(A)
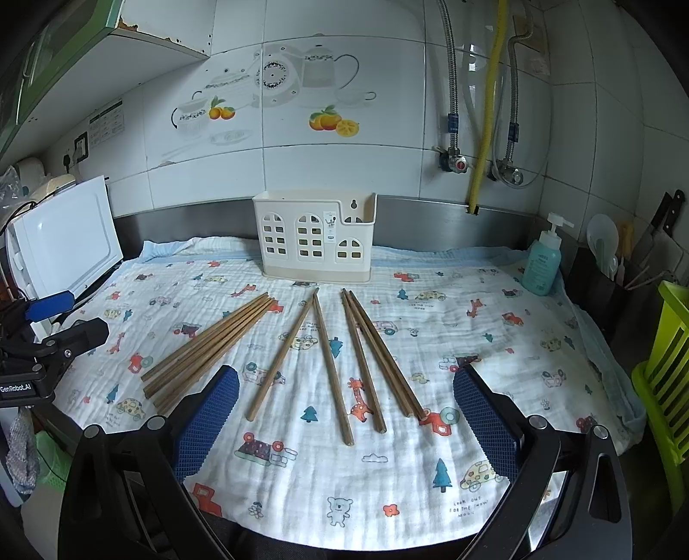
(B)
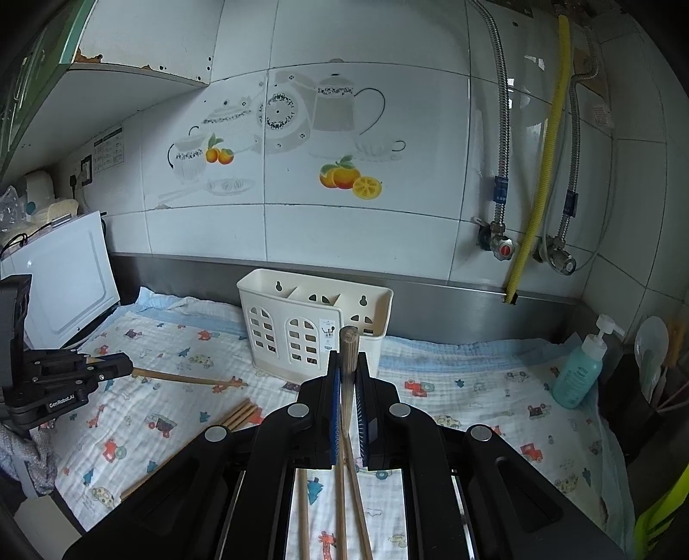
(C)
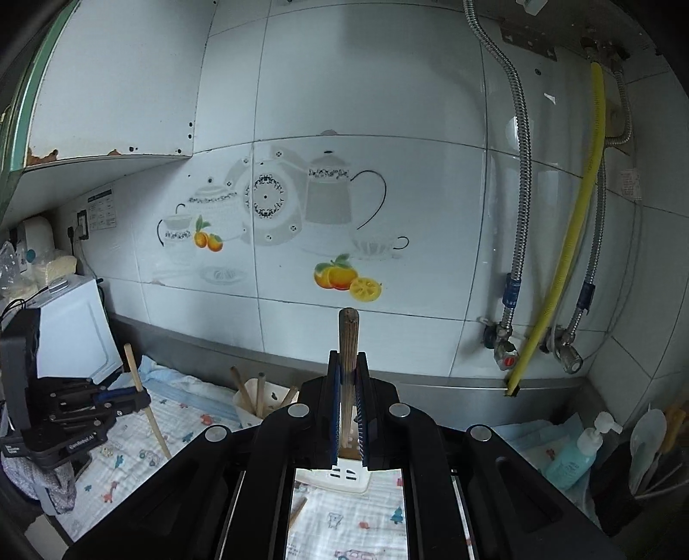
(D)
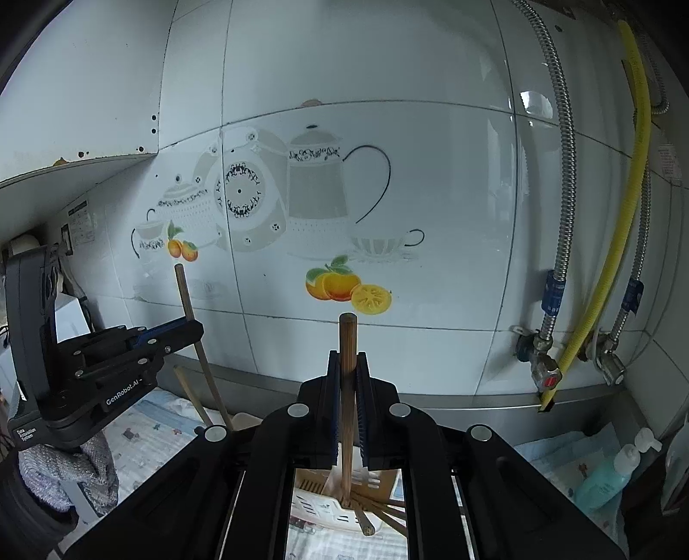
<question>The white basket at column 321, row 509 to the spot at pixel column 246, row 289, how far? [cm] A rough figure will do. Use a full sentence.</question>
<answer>From the white basket at column 321, row 509 to the spot at pixel column 246, row 289 it is 28 cm.</answer>
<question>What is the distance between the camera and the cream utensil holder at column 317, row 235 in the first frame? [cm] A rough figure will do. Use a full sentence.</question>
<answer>Seen from the camera, the cream utensil holder at column 317, row 235 in the first frame lies at a depth of 40 cm.</answer>
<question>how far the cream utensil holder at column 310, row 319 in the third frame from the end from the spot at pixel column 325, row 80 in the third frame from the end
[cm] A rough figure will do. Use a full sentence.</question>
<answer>The estimated distance from the spot at pixel column 325, row 80 in the third frame from the end to the cream utensil holder at column 310, row 319 in the third frame from the end is 37 cm.</answer>
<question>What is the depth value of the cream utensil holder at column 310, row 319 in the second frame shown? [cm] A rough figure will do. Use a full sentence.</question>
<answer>The camera depth at the cream utensil holder at column 310, row 319 in the second frame shown is 30 cm.</answer>
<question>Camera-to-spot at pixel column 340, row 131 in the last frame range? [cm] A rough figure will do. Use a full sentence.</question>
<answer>The spot at pixel column 340, row 131 in the last frame appears at a camera distance of 23 cm.</answer>
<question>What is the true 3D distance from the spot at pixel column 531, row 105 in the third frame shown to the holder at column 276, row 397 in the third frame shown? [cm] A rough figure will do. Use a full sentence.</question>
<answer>The actual distance between the spot at pixel column 531, row 105 in the third frame shown and the holder at column 276, row 397 in the third frame shown is close to 57 cm.</answer>
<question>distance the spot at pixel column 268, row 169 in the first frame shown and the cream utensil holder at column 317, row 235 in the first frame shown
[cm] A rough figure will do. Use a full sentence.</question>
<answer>Taking depth into account, the spot at pixel column 268, row 169 in the first frame shown and the cream utensil holder at column 317, row 235 in the first frame shown are 24 cm apart.</answer>
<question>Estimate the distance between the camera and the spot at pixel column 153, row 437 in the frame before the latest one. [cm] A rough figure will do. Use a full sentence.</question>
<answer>The depth of the spot at pixel column 153, row 437 in the frame before the latest one is 35 cm.</answer>
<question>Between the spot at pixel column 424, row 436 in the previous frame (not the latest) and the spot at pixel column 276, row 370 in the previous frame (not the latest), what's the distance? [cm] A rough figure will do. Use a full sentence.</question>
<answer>The spot at pixel column 424, row 436 in the previous frame (not the latest) and the spot at pixel column 276, row 370 in the previous frame (not the latest) sit about 41 cm from each other.</answer>
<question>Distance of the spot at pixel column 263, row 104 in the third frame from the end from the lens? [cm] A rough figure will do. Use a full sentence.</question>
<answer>In camera coordinates, the spot at pixel column 263, row 104 in the third frame from the end has a depth of 35 cm.</answer>
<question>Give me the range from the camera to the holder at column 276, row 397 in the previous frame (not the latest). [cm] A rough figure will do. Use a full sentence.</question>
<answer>The holder at column 276, row 397 in the previous frame (not the latest) lies at roughly 36 cm from the camera.</answer>
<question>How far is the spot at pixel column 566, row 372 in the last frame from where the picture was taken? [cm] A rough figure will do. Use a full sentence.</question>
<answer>The camera is separated from the spot at pixel column 566, row 372 in the last frame by 26 cm.</answer>
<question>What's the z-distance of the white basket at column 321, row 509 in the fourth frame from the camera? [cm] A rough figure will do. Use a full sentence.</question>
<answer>In camera coordinates, the white basket at column 321, row 509 in the fourth frame has a depth of 21 cm.</answer>
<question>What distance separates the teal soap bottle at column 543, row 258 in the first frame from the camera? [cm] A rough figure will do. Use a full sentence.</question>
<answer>Measured from the camera, the teal soap bottle at column 543, row 258 in the first frame is 39 cm away.</answer>
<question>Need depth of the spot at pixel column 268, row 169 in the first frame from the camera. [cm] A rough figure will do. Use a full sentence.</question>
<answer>The range from the camera to the spot at pixel column 268, row 169 in the first frame is 51 cm.</answer>
